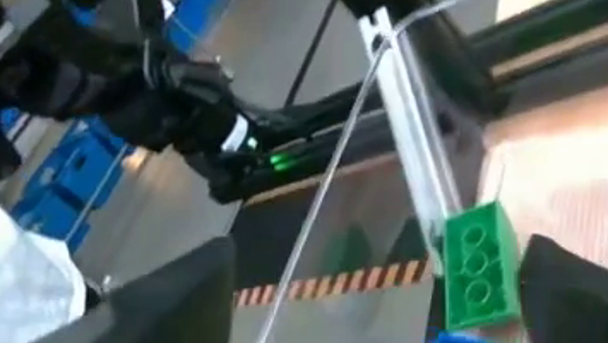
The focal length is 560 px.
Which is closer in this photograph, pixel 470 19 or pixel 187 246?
pixel 470 19

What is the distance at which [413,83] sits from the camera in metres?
0.304

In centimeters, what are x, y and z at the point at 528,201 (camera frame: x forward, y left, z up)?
(29.3, -12.1, -1.6)

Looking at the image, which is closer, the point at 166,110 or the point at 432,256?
the point at 432,256

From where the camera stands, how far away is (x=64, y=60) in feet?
1.147

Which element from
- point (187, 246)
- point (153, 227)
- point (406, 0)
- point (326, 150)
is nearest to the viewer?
point (406, 0)

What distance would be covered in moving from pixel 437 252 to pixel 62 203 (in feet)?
9.814

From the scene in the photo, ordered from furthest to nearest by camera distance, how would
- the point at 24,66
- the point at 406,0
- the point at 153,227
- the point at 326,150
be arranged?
the point at 153,227 > the point at 326,150 > the point at 24,66 > the point at 406,0

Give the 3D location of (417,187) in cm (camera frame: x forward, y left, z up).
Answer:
(30.5, -6.3, -0.9)

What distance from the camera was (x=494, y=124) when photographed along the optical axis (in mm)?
338

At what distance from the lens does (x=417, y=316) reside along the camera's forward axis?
293 millimetres

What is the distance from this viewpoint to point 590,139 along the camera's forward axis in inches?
11.32

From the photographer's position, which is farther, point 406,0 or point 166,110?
point 166,110

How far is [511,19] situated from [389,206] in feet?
0.491

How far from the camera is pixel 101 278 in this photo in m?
2.794

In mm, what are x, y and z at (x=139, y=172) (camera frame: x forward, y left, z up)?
(3304, 958, -4)

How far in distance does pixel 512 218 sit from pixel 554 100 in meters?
0.081

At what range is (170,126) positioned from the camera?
1.550 ft

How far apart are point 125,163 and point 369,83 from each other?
3.172 m

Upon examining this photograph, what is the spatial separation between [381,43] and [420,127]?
52 mm

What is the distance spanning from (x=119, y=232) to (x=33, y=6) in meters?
2.792

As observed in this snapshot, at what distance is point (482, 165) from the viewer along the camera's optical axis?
1.078ft

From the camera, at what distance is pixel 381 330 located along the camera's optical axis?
306 millimetres
